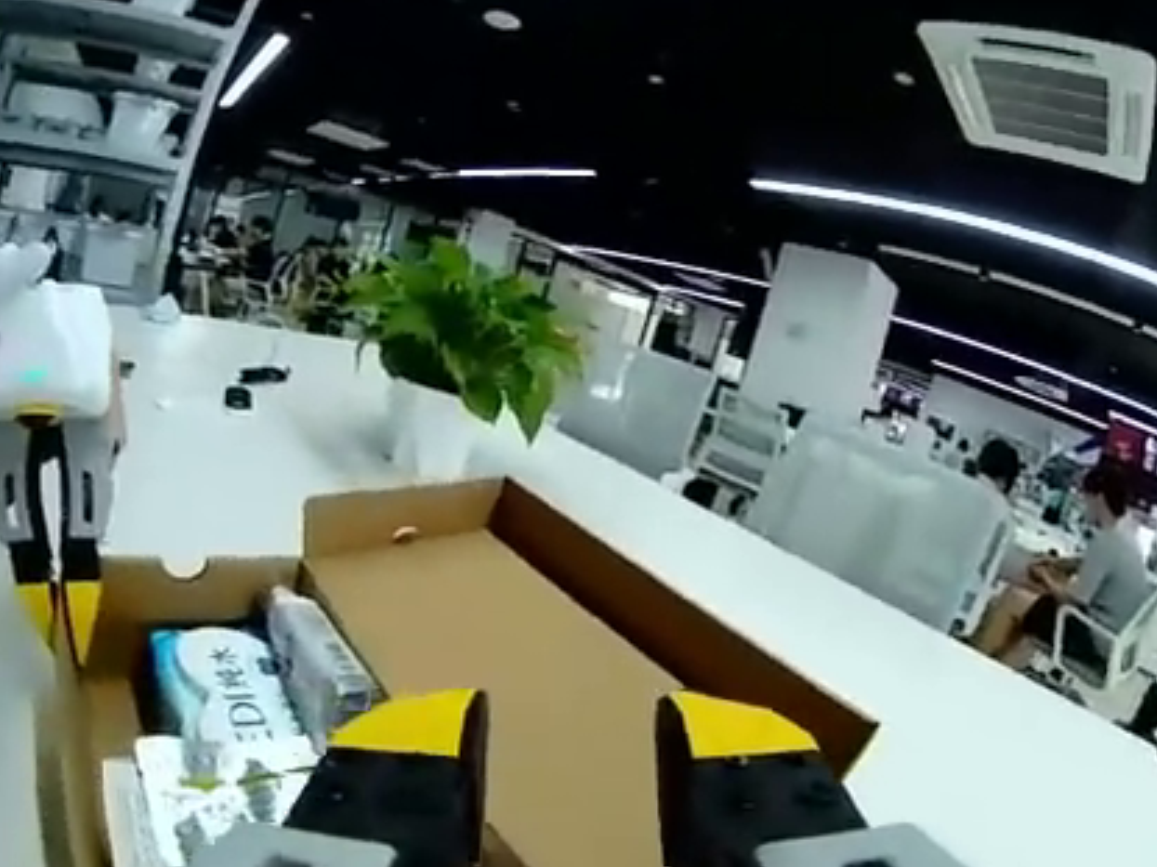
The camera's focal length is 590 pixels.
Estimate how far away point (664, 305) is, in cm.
492.8
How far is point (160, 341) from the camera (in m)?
1.121
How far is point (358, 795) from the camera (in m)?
0.071
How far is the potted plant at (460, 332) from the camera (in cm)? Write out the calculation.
Physical span ~ 25.0 cm
Edge pixels: (427, 252), (496, 420)
Apparent span = sqrt((496 - 427)**2 + (420 - 252)**2) = 182 px
Depth = focal length * physical span / apparent span = 590 * 25.0 / 182 = 81.0 cm
